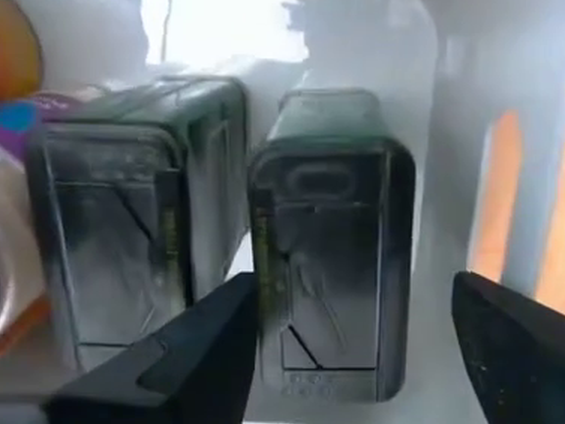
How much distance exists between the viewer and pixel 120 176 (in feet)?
0.294

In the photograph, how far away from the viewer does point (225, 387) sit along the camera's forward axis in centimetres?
8.0

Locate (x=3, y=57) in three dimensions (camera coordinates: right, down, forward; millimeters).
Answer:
(-81, -45, 144)

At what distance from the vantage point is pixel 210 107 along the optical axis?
116 mm

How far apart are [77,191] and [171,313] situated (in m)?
0.030

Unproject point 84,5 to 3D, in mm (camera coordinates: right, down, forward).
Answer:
(-62, -65, 156)

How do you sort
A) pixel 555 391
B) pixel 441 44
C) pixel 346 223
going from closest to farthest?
pixel 555 391 → pixel 346 223 → pixel 441 44

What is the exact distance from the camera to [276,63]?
0.516 feet

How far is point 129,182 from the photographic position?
0.090 meters

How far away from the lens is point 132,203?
0.091 metres

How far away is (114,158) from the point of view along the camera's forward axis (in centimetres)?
8.9

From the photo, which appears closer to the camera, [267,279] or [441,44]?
[267,279]

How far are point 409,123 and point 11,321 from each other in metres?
0.125

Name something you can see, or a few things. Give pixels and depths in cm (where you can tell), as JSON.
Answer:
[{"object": "dark tin", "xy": [325, 259], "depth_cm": 9.2}, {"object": "white bin", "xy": [498, 119]}]

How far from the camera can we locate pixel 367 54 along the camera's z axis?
6.05 inches

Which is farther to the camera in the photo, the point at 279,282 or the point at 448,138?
the point at 448,138

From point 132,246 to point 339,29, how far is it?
0.098 metres
